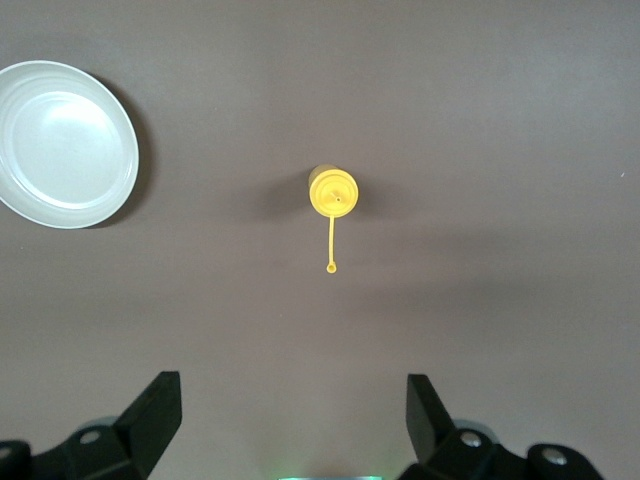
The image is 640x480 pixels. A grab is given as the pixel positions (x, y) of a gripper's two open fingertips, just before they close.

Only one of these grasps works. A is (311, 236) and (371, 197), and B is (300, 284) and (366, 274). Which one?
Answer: A

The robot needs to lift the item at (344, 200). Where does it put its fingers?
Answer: [[295, 192], [368, 190]]

